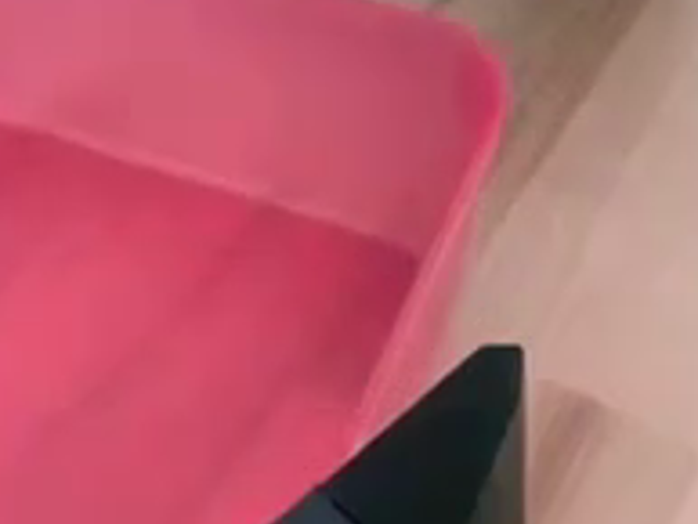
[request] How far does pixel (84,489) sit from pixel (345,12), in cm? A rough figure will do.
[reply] 11 centimeters.
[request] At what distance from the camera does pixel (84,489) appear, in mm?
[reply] 255 millimeters.
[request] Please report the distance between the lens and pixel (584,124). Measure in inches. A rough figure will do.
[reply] 12 inches.
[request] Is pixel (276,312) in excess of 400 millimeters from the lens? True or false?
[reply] False.
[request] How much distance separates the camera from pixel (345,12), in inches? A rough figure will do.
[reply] 10 inches.
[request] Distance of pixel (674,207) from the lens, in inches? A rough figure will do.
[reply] 12 inches.
